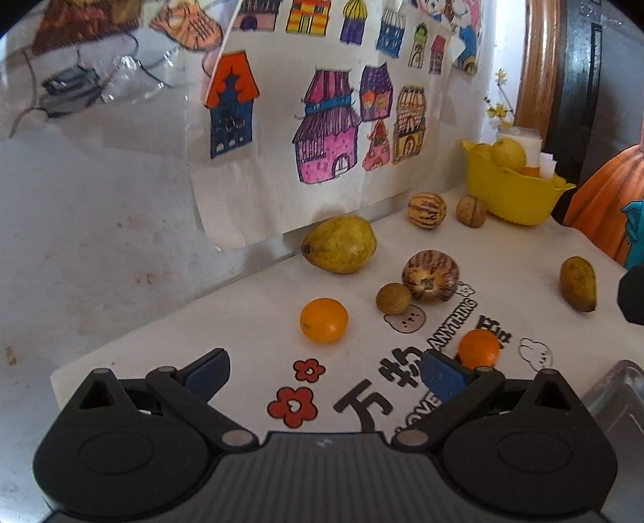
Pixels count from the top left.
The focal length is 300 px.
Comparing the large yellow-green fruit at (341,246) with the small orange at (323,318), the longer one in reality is the large yellow-green fruit.
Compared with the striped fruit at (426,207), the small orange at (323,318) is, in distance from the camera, closer.
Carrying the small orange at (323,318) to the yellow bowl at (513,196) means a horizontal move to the right in the frame.
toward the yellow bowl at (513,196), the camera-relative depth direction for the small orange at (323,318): farther
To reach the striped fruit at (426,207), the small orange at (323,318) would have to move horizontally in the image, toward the right.
